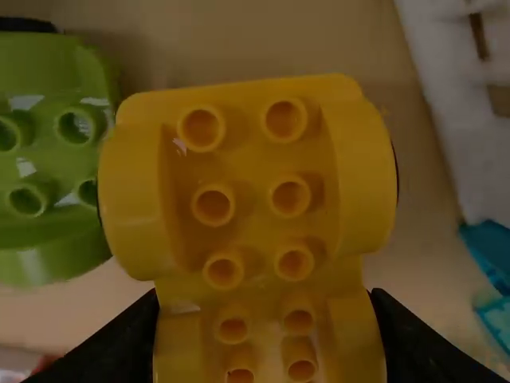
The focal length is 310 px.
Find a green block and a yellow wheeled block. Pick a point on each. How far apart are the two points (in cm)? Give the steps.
Green block: pixel (59, 95), depth ≈ 7.2 cm
Yellow wheeled block: pixel (247, 193), depth ≈ 6.8 cm
Difference in the image plane ≈ 5.0 cm
Depth difference = 7.2 - 6.8 = 0.4 cm
Distance = √(difference in the image plane² + depth difference²) = √(5.0² + 0.4²) = 5.0 cm
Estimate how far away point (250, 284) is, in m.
0.08
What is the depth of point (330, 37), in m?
0.09
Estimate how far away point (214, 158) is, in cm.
6.5
